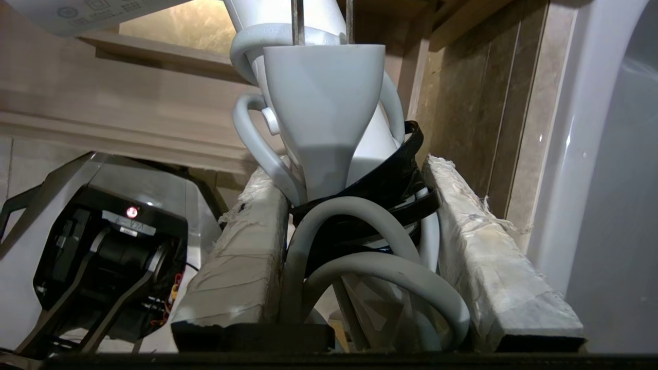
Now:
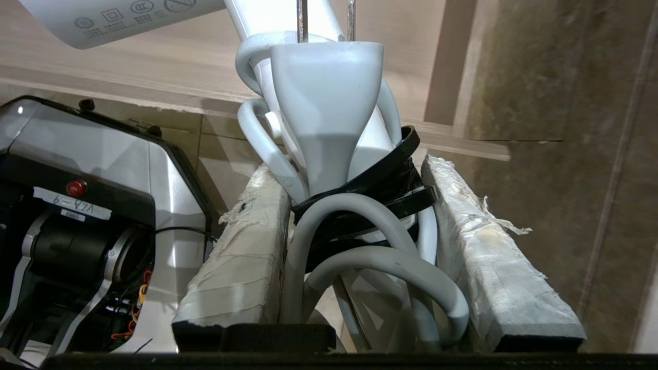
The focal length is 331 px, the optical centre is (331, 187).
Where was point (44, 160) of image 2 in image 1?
[111, 192]
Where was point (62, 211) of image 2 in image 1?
[121, 229]
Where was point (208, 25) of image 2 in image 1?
[231, 100]
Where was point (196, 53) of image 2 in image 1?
[221, 119]
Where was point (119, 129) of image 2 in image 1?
[164, 170]
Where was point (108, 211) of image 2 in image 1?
[153, 229]
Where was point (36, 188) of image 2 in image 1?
[104, 211]
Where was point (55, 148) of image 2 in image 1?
[119, 183]
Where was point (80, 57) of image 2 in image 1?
[142, 122]
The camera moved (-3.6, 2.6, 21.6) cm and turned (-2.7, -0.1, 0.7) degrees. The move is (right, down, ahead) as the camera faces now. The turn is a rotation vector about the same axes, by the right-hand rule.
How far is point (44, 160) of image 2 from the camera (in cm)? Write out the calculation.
Match in image 1: (111, 192)
Lens distortion: small
Corrected for the turn = (111, 192) rotated by (2.7, 0.1, -0.7) degrees = (112, 179)
Parallax in x = 112 − 44 = 68 px
Pixels from centre = 112 − 331 = -219 px
Depth = (focal length × move right − pixels from centre × move ahead) ÷ parallax = (331 × (-3.6) − (-219) × 21.6) ÷ 68 = (-1191.6 − (-4730.4)) ÷ 68 = 3538.8 ÷ 68 = 52.0 cm
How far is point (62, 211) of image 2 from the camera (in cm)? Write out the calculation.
Match in image 1: (121, 229)
Lens distortion: small
Corrected for the turn = (121, 229) rotated by (2.7, 0.1, -0.7) degrees = (123, 216)
Parallax in x = 123 − 62 = 61 px
Pixels from centre = 123 − 331 = -208 px
Depth = (focal length × move right − pixels from centre × move ahead) ÷ parallax = (331 × (-3.6) − (-208) × 21.6) ÷ 61 = (-1191.6 − (-4492.8)) ÷ 61 = 3301.2 ÷ 61 = 54.1 cm
